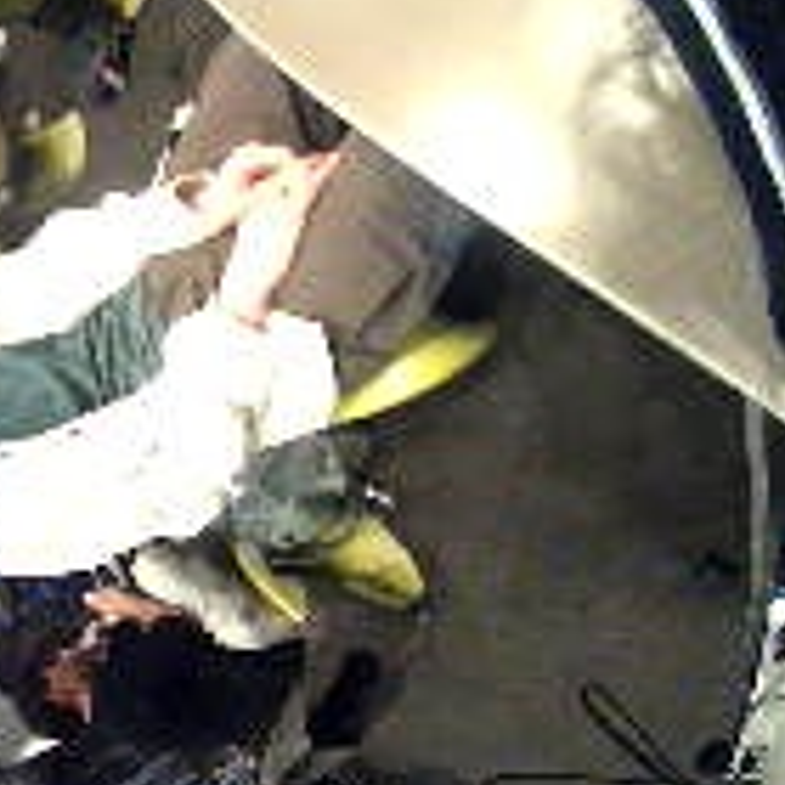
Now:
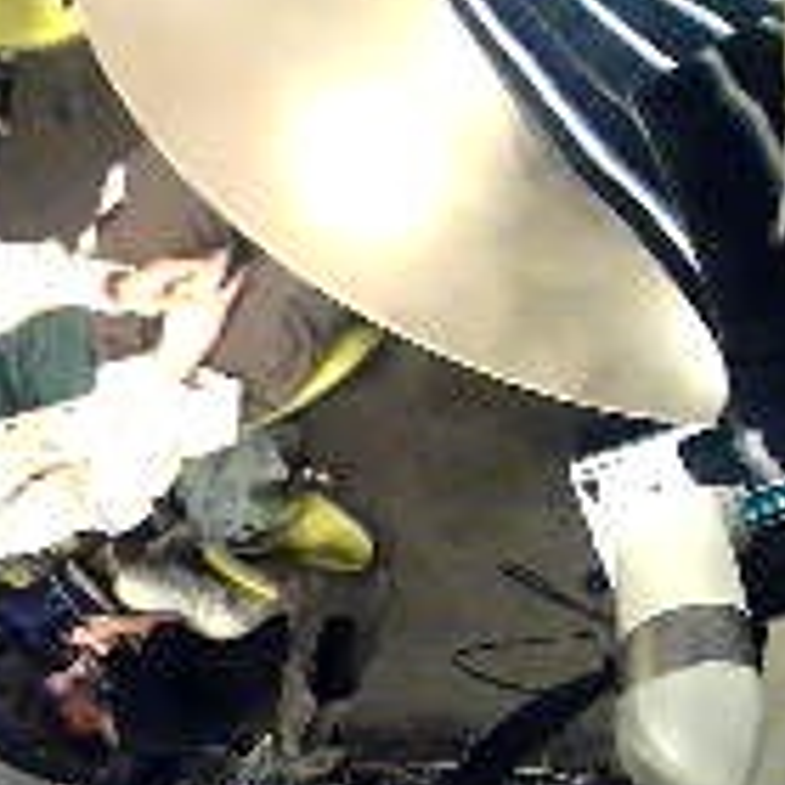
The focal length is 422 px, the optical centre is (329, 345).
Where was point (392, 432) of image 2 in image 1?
[474, 467]
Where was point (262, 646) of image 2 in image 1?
[271, 665]
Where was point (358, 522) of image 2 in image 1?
[413, 557]
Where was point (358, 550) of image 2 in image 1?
[406, 586]
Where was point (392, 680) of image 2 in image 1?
[403, 733]
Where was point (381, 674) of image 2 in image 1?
[392, 727]
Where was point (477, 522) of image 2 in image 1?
[546, 590]
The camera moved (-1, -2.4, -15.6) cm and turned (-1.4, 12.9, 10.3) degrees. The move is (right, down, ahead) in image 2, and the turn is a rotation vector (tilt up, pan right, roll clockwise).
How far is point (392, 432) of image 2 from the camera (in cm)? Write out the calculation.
In image 1: (474, 467)
Lens distortion: small
With the camera's turn undone = (474, 467) rotated by (1.4, -12.9, -10.3) degrees = (391, 432)
Disparity in x = 391 − 392 = -1 px, too small to triangulate
Depth ≈ 128.6 cm
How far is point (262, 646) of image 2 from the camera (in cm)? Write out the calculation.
In image 1: (271, 665)
Lens distortion: too large to triangulate
Depth ≈ 104.5 cm
